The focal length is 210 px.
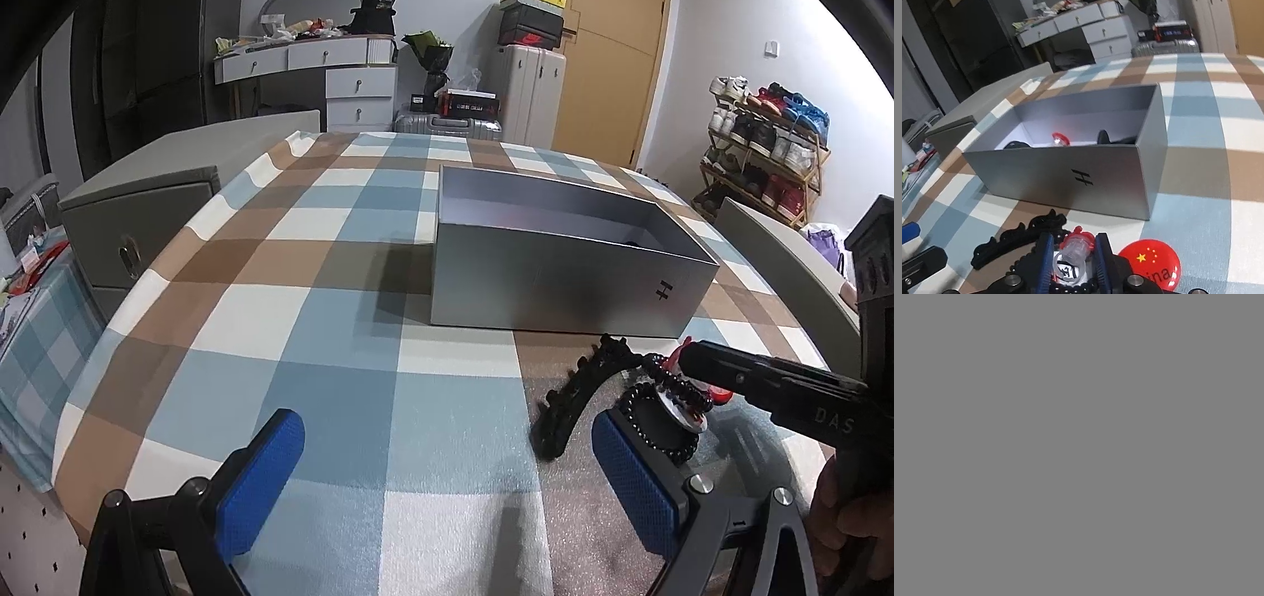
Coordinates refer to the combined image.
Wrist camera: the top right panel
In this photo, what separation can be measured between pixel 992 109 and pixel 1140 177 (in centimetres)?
46.7

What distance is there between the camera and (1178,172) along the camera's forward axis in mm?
166

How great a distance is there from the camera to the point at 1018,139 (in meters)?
0.267

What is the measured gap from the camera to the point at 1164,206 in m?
0.144

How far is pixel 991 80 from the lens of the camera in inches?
85.13

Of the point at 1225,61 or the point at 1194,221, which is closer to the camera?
the point at 1194,221

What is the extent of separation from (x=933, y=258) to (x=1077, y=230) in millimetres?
108

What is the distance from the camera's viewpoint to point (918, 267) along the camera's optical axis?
9.4 centimetres

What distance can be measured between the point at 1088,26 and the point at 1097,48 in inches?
7.94

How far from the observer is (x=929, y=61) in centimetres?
220.1

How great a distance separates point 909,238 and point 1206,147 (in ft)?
1.078

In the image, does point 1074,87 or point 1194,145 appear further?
point 1074,87

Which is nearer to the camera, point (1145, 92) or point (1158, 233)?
point (1158, 233)

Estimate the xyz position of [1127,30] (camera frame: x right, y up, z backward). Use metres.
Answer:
(0.344, 0.927, -1.473)

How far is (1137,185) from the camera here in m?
0.123

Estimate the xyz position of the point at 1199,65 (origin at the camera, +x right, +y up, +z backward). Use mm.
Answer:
(242, 183, -380)

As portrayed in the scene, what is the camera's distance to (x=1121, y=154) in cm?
11.4
